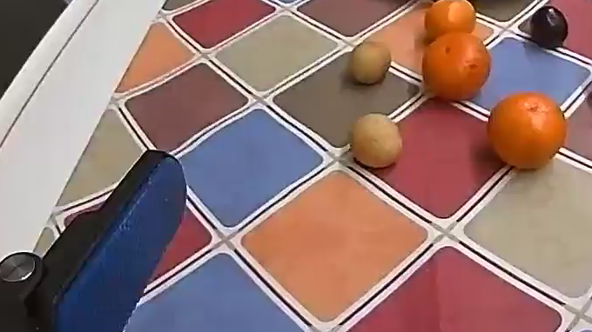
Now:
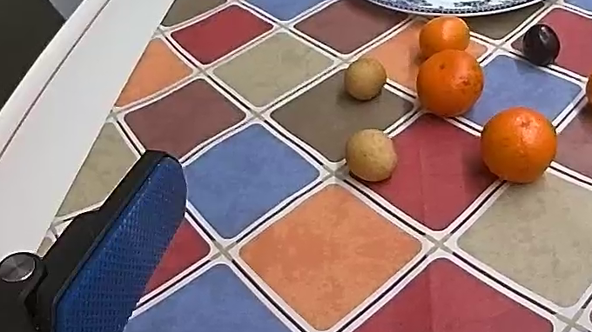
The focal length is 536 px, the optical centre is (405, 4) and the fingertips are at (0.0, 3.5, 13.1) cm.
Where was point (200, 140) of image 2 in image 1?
[202, 126]
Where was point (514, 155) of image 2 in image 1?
[521, 141]
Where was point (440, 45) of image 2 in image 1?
[446, 27]
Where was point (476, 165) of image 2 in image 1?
[483, 151]
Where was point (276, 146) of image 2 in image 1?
[279, 132]
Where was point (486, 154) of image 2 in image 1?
[493, 139]
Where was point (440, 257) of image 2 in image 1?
[447, 246]
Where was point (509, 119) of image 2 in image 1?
[517, 104]
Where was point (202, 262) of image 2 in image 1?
[204, 251]
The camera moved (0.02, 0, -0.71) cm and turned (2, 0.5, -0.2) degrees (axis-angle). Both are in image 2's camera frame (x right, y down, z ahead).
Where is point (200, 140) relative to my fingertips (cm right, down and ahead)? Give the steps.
In image 1: (202, 126)
Lens distortion: too large to triangulate
Depth by eye ≈ 31.4 cm
Right of the camera ≈ -13.0 cm
Down from the camera ≈ 8.6 cm
Offset = (right, down, depth) - fingertips = (-13.0, 8.6, 31.4) - (0.0, 3.5, 13.1) = (-13.0, 5.1, 18.3) cm
If I closed now, would that point be between the fingertips? no
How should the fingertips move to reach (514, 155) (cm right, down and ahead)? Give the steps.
In image 1: (521, 141)
Lens distortion: small
With the camera's turn undone = (521, 141) rotated by (-2, -0.5, 0.2) degrees = (517, 161)
Disparity in y = 161 - 155 = 6 px, too small to triangulate
Depth by eye ≈ 25.5 cm
Right of the camera ≈ 5.4 cm
Down from the camera ≈ 7.5 cm
Offset = (right, down, depth) - fingertips = (5.4, 7.5, 25.5) - (0.0, 3.5, 13.1) = (5.4, 4.0, 12.4) cm
If I closed now, would that point be between the fingertips? no
